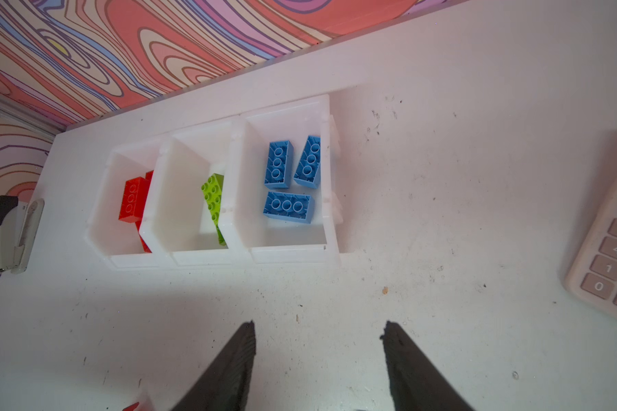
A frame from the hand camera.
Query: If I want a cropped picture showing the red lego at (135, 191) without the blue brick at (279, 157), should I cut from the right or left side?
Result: Right.
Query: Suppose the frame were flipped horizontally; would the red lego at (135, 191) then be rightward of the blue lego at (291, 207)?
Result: Yes.
